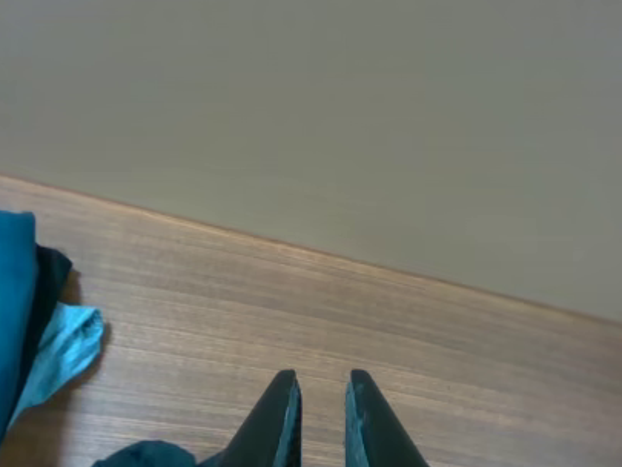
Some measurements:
At what distance from the camera does point (9, 205) appear in centimeters? Reply in plain English.

It's about 57.8 cm away.

How far is point (545, 334) from me, looking through this camera in centimeters? Reply in plain English.

Roughly 64.5 cm from the viewpoint.

nearer the camera? point (134, 433) or point (375, 447)
Reply in plain English.

Point (375, 447), I think.

